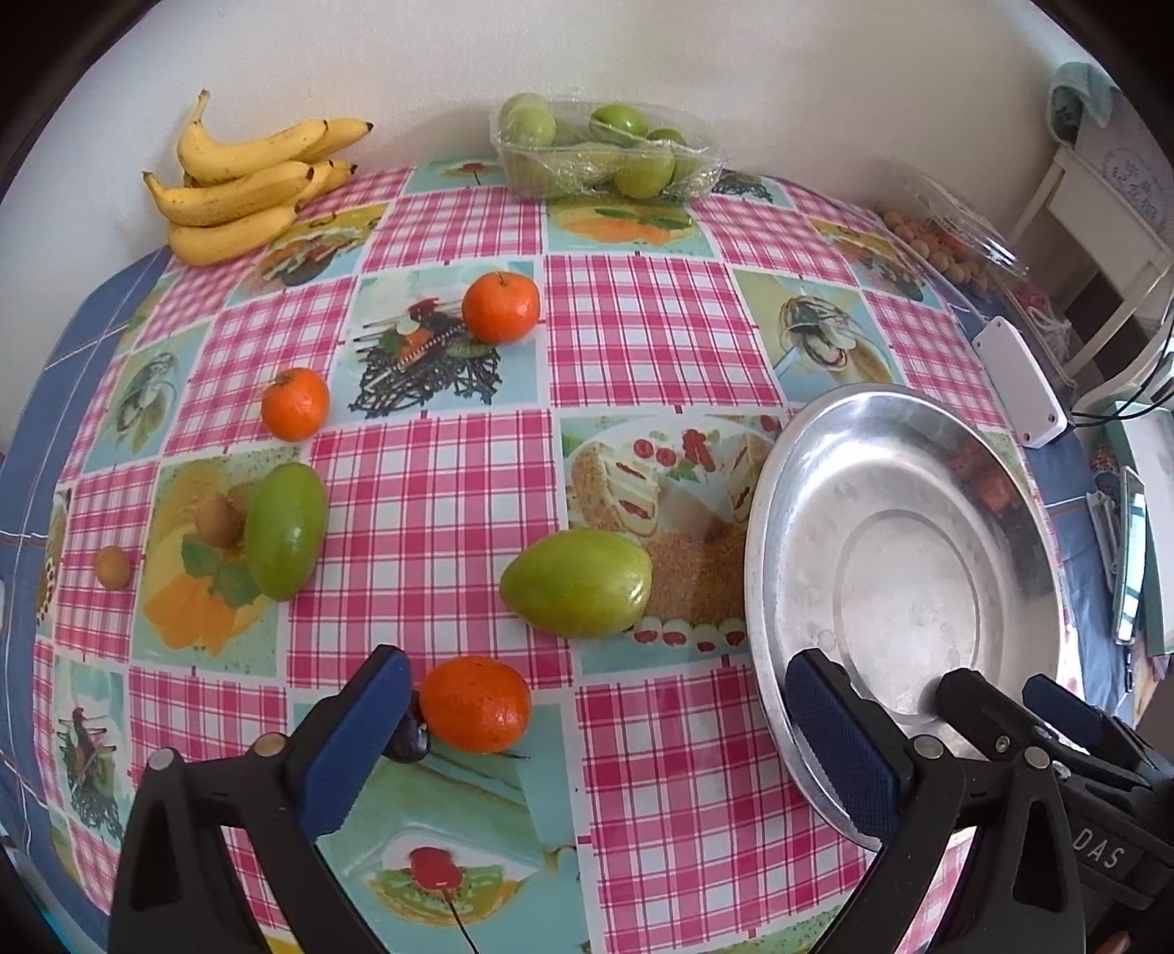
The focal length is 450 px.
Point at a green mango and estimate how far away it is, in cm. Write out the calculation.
Location: (577, 584)
Edge pixels: (506, 568), (647, 596)
Apparent span = √((647 − 506)² + (596 − 568)²) = 144 px
True span ≈ 5.0 cm
Depth = focal length × true span ÷ apparent span = 450 × 5.0 ÷ 144 = 15.6 cm
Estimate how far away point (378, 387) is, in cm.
20.8
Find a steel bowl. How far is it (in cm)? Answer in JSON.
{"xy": [899, 551], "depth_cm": 19.9}
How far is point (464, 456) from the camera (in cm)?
19.6
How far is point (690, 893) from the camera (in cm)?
13.2
